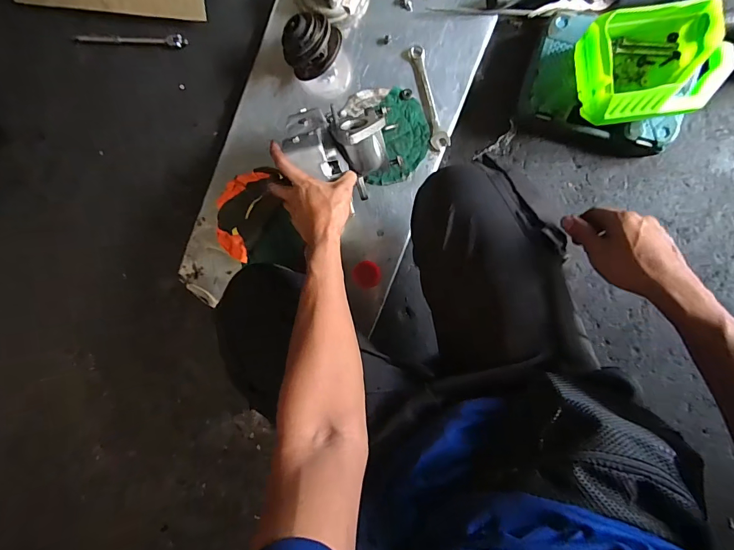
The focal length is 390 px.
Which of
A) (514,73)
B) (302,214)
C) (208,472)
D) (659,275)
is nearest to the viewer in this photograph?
(659,275)

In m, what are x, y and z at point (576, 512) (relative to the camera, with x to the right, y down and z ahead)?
(0.171, 0.193, 0.320)

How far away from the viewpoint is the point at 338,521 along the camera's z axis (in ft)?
0.994

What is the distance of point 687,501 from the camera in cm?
33.0

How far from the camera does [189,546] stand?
2.693ft

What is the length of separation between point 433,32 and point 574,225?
0.503m

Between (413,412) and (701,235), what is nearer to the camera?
(413,412)

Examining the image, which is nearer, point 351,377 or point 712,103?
point 351,377

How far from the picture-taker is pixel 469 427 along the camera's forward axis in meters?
0.420

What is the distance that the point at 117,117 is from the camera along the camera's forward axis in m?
0.845

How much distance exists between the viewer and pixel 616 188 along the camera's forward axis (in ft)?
2.425

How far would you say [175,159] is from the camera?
84.6cm

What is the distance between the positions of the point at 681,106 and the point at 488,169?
0.347 meters

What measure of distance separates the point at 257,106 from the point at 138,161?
11.50 inches

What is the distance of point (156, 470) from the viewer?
81.5 cm

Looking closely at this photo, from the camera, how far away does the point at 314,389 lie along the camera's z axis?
0.391m

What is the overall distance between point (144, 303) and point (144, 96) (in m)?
0.442

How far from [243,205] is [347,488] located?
57.4 cm

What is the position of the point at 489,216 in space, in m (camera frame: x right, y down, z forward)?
(0.158, -0.076, 0.509)

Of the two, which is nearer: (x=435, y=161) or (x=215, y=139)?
(x=435, y=161)

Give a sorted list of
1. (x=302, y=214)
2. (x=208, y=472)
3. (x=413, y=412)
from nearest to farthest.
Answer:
(x=413, y=412), (x=302, y=214), (x=208, y=472)

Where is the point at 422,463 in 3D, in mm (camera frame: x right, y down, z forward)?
(59, 200, 418)

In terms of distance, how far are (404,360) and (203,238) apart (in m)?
0.476
